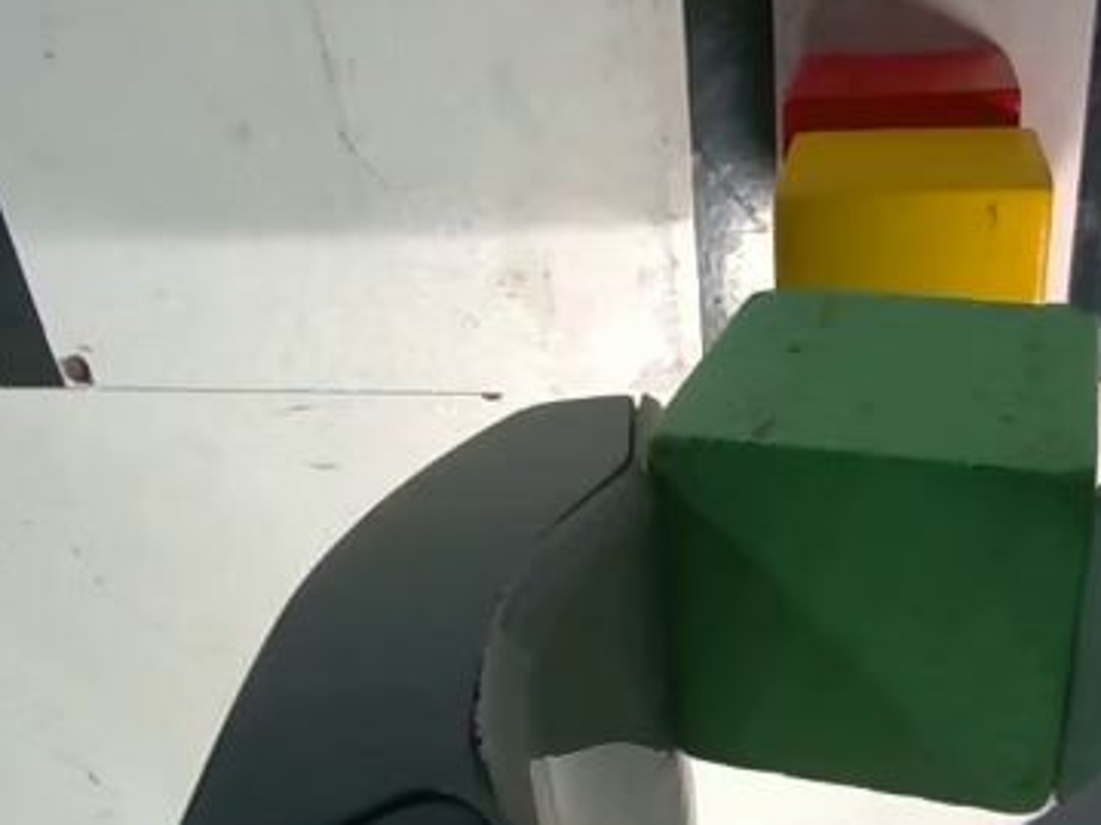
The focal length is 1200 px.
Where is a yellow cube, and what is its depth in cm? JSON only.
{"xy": [939, 216], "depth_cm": 17.1}
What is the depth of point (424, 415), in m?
0.30
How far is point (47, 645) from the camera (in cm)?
36.2
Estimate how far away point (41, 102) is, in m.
0.27
